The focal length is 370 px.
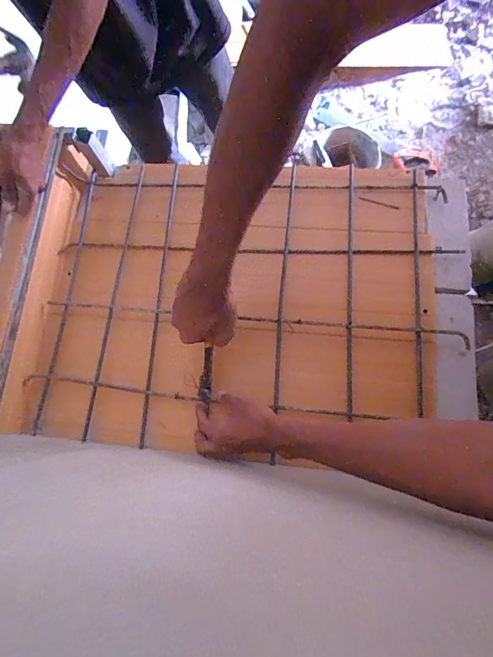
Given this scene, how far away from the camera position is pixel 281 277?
659 millimetres

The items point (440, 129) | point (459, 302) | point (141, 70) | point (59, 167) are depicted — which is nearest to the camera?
point (459, 302)

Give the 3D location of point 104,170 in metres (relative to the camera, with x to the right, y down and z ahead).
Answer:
(-0.283, -0.316, 0.733)

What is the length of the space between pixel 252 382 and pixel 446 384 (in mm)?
313

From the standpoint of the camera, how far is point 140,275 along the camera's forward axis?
0.665 m

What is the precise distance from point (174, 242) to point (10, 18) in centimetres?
74.4

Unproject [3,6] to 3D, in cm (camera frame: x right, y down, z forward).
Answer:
(-56.4, -74.7, 85.0)

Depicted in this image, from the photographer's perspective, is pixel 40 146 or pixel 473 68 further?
pixel 473 68

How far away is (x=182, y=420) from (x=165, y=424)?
29 millimetres

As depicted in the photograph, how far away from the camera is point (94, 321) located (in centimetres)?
68.3

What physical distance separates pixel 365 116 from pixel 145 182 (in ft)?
4.478

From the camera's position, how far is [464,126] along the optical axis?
156.7cm

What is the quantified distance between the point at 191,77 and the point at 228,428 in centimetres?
82.1

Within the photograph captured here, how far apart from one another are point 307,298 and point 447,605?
1.526 feet

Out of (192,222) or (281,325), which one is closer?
(281,325)

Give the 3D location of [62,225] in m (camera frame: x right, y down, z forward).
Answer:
(-0.360, -0.201, 0.720)

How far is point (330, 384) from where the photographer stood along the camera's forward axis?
623 mm

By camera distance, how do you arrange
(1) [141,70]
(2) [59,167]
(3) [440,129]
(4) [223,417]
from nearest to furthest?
1. (4) [223,417]
2. (2) [59,167]
3. (1) [141,70]
4. (3) [440,129]

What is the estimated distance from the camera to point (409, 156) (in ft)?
5.007

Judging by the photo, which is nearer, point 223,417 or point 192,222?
point 223,417

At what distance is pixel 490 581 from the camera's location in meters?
0.266

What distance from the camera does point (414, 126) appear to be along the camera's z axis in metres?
1.589

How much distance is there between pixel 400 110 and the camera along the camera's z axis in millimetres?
1615
